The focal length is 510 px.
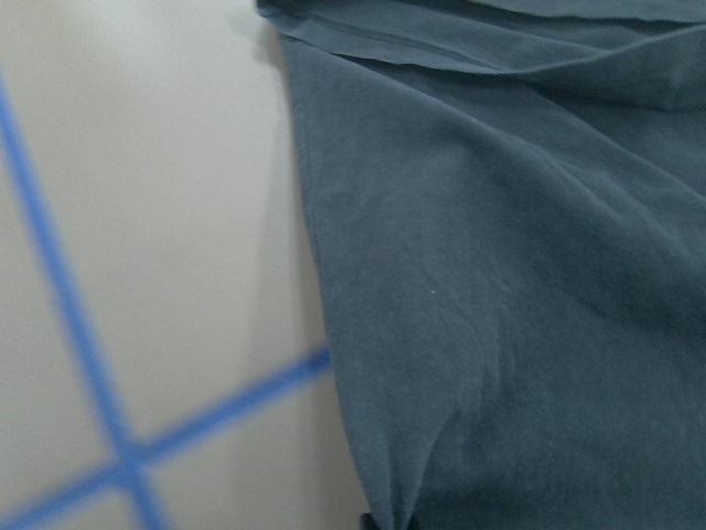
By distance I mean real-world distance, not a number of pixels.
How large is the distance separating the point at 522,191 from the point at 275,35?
184 mm

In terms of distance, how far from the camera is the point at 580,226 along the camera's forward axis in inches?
8.95

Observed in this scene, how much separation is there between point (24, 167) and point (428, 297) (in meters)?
0.23

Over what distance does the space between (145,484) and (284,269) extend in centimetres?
10.4

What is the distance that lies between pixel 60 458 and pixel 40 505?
17mm

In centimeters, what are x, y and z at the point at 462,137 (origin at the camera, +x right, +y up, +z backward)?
(5.4, 6.4, -25.2)

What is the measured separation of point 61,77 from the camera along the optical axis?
30.6 cm

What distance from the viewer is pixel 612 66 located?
0.27m

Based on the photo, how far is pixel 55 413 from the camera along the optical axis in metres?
0.21

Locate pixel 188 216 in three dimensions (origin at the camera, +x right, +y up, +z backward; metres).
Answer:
(-0.083, 0.026, -0.257)

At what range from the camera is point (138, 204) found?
261 millimetres

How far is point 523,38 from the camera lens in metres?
0.29

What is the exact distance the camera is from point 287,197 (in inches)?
10.23

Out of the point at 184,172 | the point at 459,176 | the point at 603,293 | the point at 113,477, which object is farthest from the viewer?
the point at 184,172

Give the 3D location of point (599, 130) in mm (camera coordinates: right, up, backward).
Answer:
(129, 72, -269)

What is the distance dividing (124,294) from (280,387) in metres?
0.09

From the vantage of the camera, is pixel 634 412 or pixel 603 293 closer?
pixel 634 412

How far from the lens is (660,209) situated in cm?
23.9

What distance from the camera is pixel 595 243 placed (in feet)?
0.74

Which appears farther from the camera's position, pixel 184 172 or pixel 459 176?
pixel 184 172

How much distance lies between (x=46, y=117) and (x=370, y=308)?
223 mm

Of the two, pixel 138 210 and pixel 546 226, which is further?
pixel 138 210

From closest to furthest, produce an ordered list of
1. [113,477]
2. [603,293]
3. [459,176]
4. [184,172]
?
1. [113,477]
2. [603,293]
3. [459,176]
4. [184,172]
